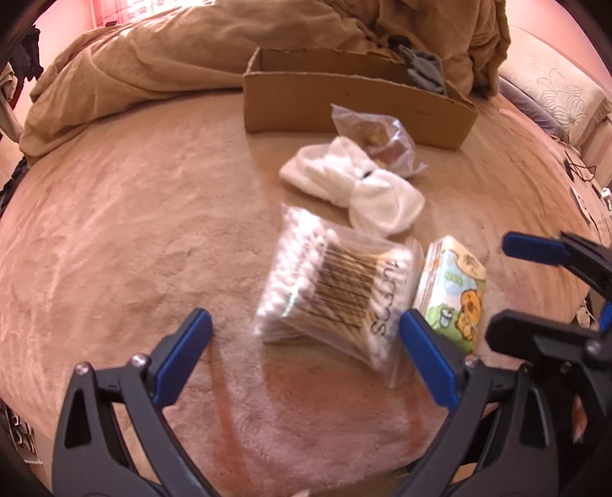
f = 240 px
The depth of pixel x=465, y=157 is 22.5 cm.
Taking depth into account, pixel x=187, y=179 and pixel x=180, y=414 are 17.4 cm apart.
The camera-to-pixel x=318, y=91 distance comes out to 17.3 cm.
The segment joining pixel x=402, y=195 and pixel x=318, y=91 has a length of 12.2 cm.
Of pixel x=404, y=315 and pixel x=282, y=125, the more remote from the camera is pixel x=282, y=125.
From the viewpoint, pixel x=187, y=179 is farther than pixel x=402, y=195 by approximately 4.0 cm.
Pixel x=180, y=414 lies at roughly 9.1 cm from the camera.
